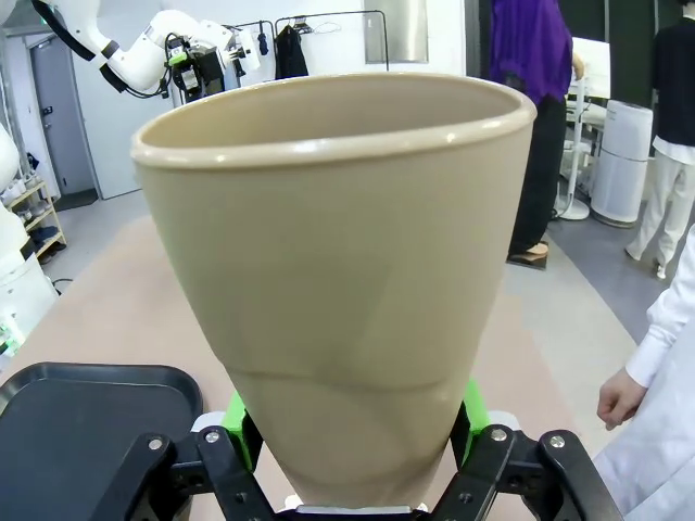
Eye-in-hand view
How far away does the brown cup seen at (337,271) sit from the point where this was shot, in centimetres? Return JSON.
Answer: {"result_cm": 5.7}
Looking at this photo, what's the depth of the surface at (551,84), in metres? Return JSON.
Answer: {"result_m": 1.470}
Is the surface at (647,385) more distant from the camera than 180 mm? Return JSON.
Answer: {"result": true}
